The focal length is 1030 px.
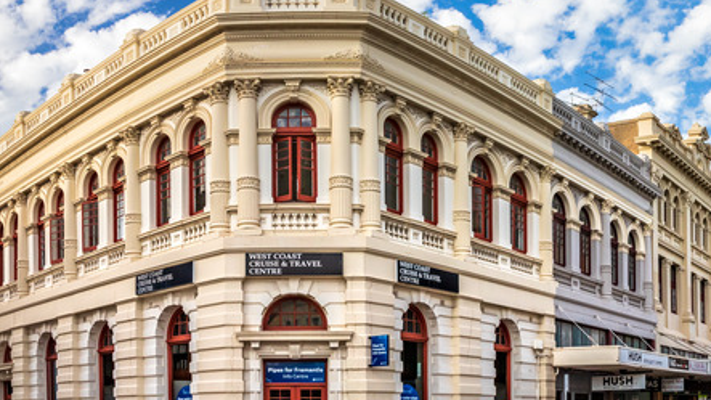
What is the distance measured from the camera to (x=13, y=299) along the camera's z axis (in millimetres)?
35805

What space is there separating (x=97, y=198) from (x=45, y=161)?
14.6 ft

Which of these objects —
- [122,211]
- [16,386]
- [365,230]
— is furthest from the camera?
[16,386]

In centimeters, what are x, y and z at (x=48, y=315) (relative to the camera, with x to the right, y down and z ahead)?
(-972, 365, 3197)

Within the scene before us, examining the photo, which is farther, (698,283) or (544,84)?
(698,283)

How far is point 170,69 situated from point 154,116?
4.31 ft

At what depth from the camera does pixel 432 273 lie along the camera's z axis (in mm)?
25871

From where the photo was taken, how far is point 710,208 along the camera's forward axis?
53356mm

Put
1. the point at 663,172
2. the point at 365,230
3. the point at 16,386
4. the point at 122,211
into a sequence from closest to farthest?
the point at 365,230 → the point at 122,211 → the point at 16,386 → the point at 663,172

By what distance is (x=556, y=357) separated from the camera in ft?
106

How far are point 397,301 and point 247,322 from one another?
3.83 metres

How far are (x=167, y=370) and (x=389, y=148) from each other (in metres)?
8.11

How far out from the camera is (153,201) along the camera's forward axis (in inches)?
1077

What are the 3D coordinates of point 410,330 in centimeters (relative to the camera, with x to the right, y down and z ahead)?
(139, 331, 2617)

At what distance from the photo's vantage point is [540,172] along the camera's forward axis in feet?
108

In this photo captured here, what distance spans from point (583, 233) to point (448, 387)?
40.0 ft

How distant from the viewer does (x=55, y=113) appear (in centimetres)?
3319

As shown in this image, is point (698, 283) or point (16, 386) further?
point (698, 283)

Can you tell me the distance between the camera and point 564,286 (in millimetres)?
34196

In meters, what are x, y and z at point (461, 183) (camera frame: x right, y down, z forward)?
(2.85, -0.43, 28.11)

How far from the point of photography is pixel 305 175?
24.6m

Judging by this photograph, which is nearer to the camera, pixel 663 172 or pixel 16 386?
pixel 16 386

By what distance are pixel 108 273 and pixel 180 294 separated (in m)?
3.84
